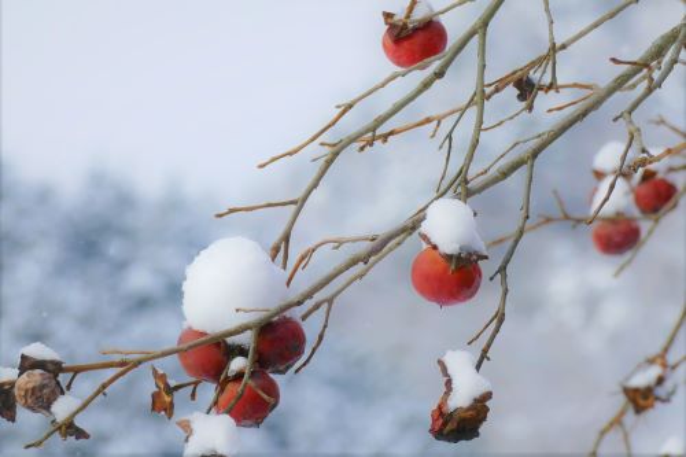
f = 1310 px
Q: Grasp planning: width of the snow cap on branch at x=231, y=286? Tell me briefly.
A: Maybe 70 millimeters.
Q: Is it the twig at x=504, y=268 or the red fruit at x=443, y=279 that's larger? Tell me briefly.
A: The twig, at its longest.
